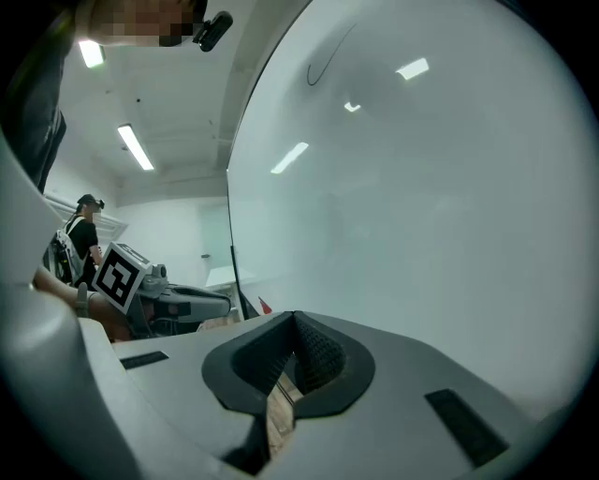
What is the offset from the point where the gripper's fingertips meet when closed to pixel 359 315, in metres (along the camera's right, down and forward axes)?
(0.077, 0.033, 0.038)

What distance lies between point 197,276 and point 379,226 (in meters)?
3.684

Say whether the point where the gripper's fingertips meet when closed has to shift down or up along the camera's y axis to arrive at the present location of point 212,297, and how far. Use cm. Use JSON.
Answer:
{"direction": "down", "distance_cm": 3.5}

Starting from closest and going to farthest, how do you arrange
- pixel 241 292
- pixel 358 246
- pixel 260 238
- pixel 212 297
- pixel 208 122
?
pixel 358 246 < pixel 212 297 < pixel 260 238 < pixel 241 292 < pixel 208 122

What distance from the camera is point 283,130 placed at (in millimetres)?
231

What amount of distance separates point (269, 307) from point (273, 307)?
0.129 feet

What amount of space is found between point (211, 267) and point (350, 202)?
11.498 feet

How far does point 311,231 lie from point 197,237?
3423 millimetres

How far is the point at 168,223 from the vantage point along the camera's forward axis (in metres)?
2.463

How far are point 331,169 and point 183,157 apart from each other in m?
3.274

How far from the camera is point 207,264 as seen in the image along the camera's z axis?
9.438 ft

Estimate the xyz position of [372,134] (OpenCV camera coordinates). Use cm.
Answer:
(7.0, -10.0, 10.6)

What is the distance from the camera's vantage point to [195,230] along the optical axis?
2728 mm

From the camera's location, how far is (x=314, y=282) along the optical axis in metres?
0.208

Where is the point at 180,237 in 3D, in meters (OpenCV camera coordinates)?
(-2.622, -0.064, 2.597)

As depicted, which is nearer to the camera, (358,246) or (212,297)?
(358,246)

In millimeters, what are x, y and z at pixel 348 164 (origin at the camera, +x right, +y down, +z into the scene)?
(53, -81, 135)

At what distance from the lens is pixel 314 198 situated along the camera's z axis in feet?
0.613

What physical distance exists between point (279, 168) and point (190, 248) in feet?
11.249

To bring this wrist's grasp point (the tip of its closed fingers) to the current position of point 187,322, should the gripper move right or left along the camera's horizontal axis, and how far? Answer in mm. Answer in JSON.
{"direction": "left", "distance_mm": 141}

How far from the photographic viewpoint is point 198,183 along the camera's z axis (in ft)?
8.712

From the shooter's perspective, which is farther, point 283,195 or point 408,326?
point 283,195

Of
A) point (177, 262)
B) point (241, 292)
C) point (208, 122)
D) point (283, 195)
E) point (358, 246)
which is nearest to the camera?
point (358, 246)

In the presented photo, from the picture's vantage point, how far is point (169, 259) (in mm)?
2524

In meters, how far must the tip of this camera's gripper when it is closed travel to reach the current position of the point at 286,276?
0.178

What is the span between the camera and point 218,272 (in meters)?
2.551
